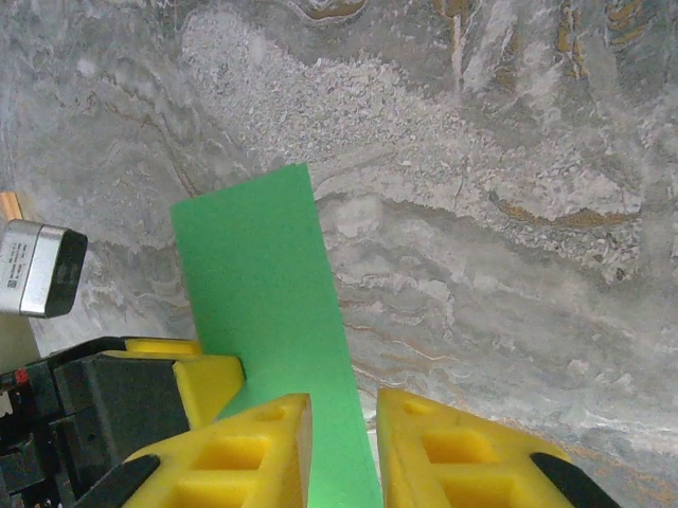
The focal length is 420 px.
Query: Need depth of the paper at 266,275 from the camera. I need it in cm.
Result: 20.8 centimetres.
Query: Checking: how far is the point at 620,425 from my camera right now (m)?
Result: About 0.119 metres.
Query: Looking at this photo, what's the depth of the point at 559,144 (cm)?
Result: Estimated at 11.7 centimetres.
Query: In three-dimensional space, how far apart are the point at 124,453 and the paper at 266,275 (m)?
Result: Somewhere around 0.097 metres.
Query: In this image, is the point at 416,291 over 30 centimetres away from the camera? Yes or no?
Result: no
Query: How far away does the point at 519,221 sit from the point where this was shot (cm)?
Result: The depth is 12.8 centimetres.
